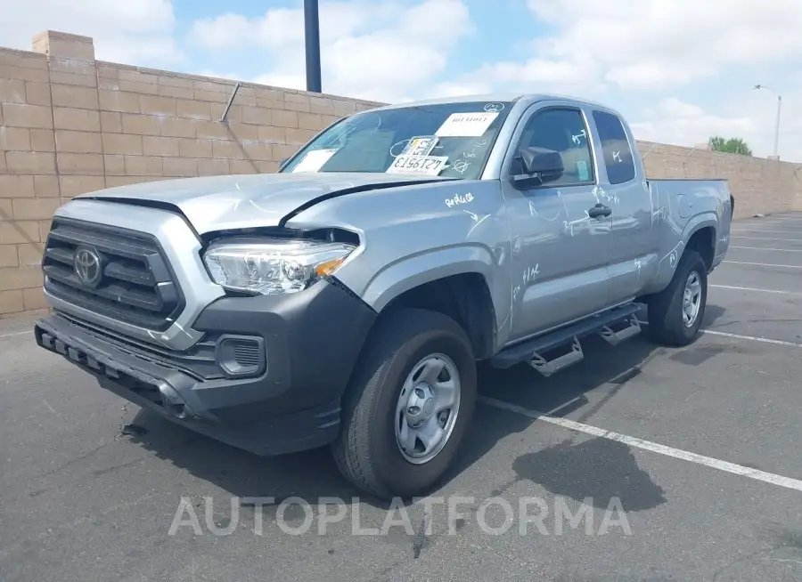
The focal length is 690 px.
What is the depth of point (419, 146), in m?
4.34
